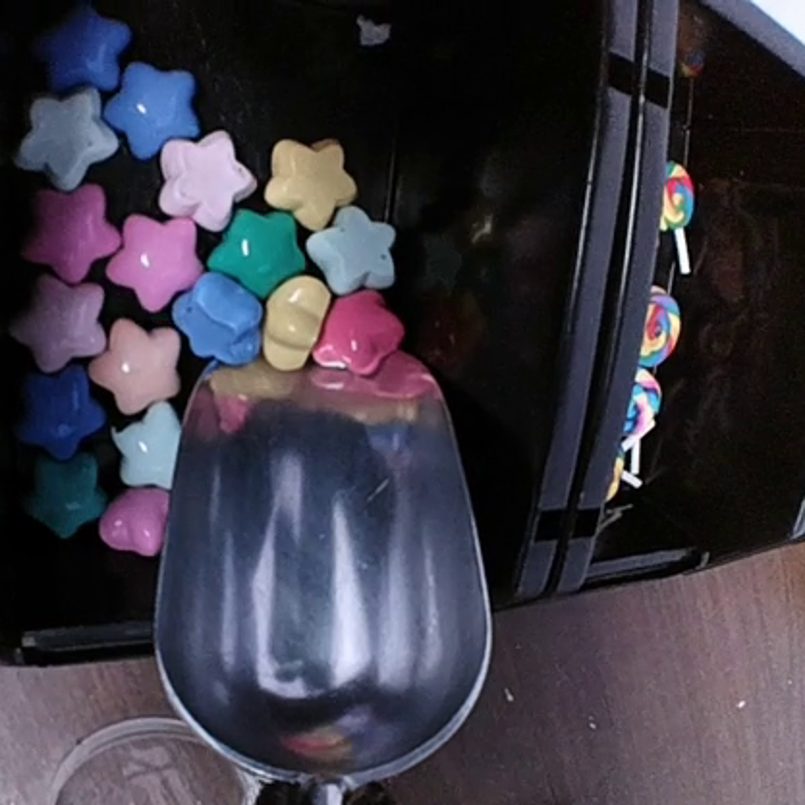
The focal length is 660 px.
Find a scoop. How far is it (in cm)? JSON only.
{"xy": [325, 616], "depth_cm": 11.7}
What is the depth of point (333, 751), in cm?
9.5
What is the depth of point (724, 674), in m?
0.26
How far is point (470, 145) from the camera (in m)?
0.13
